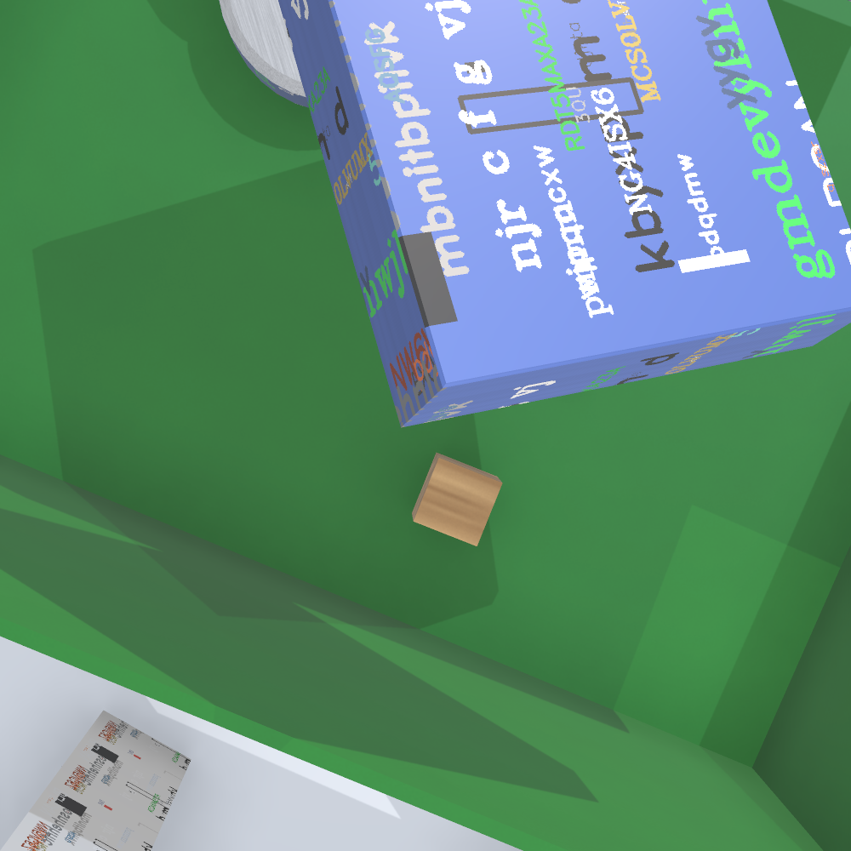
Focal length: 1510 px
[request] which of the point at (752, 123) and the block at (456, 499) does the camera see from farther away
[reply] block at (456, 499)
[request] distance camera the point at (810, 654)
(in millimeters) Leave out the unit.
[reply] 589
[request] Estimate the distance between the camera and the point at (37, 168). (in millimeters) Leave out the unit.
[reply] 577
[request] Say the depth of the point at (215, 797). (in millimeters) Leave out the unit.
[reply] 597
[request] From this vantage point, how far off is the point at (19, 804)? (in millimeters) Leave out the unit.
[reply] 595
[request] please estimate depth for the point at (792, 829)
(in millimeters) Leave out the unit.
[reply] 517
